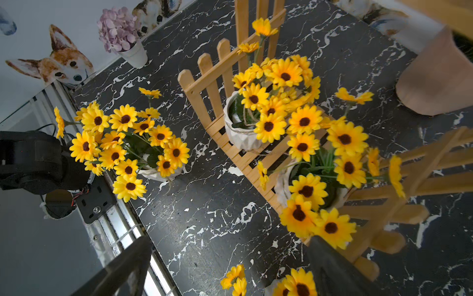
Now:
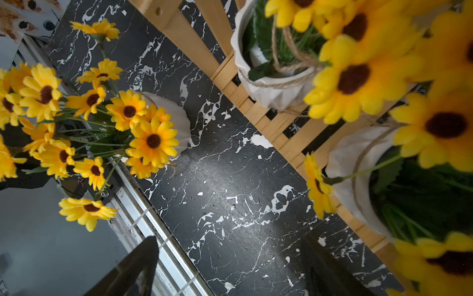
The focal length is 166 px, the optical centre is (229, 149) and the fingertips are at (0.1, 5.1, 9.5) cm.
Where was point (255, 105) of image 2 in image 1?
[232, 147]
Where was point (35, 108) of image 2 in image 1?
[117, 124]
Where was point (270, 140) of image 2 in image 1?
[241, 170]
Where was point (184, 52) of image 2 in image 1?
[196, 111]
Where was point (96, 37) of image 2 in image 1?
[149, 96]
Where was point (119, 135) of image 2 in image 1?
[147, 152]
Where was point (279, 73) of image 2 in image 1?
[246, 127]
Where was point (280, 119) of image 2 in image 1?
[247, 156]
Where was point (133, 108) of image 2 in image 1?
[163, 135]
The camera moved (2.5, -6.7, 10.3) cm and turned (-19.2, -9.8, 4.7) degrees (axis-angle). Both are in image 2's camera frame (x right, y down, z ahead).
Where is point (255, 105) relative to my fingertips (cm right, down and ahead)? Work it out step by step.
Same point in image 1: (232, 147)
Lens distortion: small, but non-square pixels can throw off triangulation
Depth by eye ≈ 21.7 cm
Right of the camera ≈ 3.4 cm
Down from the camera ≈ -5.4 cm
From the fingertips = (right, down, depth) - fingertips = (3.4, -5.4, 21.7) - (0.1, 5.1, 9.5) = (3.3, -10.5, 12.2) cm
Is that point where the fingertips would close? no
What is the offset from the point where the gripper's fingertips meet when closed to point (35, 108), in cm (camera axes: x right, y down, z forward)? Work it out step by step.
Same point in image 1: (117, 124)
Lens distortion: small
Corrected for the turn = (117, 124) rotated by (19.2, 9.8, -4.7) degrees = (142, 76)
Disparity in x = 142 - 35 = 107 px
Pixels from centre = 142 - 229 = -87 px
Depth = (focal length · move right - pixels from centre · move ahead) / disparity = (166 · 2.5 - (-87) · 10.3) / 107 = (415 - (-896.1)) / 107 = 1311.1 / 107 = 12.3 cm
Right of the camera ≈ -14.5 cm
Down from the camera ≈ -2.9 cm
From the fingertips = (right, down, depth) - fingertips = (-14.5, -2.9, 12.3) - (0.1, 5.1, 9.5) = (-14.6, -8.0, 2.8) cm
Is that point where the fingertips would close? no
